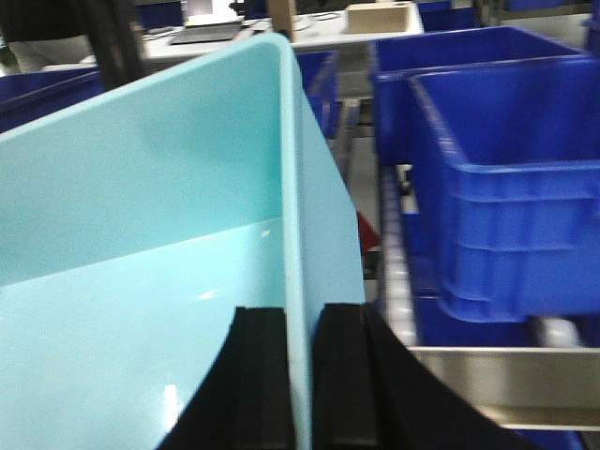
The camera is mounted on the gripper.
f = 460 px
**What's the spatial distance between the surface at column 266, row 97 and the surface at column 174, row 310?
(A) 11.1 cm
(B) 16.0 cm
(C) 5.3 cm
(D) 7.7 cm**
A

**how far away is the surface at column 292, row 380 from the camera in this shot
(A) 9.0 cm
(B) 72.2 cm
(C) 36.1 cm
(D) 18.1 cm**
A

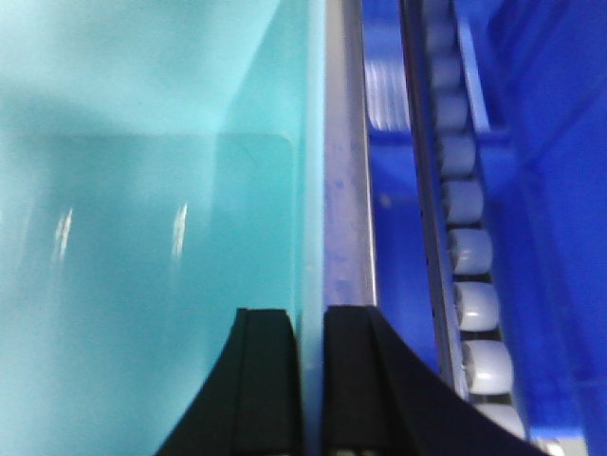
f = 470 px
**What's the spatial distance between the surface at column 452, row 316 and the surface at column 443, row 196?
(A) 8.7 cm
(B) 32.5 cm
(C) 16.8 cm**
A

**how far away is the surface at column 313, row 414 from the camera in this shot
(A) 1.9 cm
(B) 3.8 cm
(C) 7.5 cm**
C

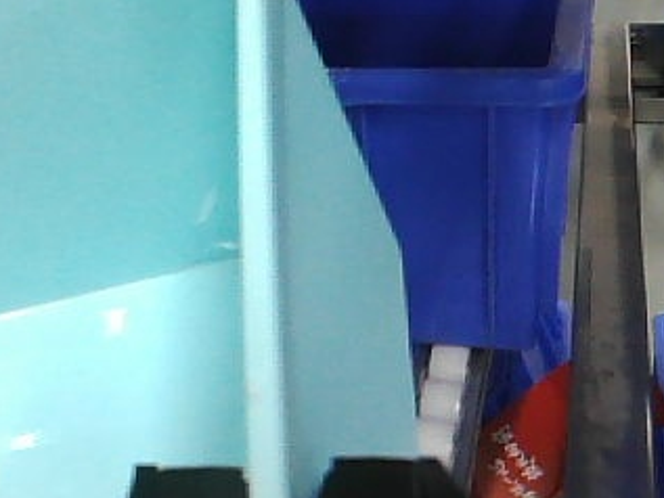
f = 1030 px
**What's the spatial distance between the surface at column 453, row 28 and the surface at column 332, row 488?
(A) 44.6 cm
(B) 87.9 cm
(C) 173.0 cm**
B

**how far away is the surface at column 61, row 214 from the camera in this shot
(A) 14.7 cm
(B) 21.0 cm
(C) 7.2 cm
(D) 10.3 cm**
B

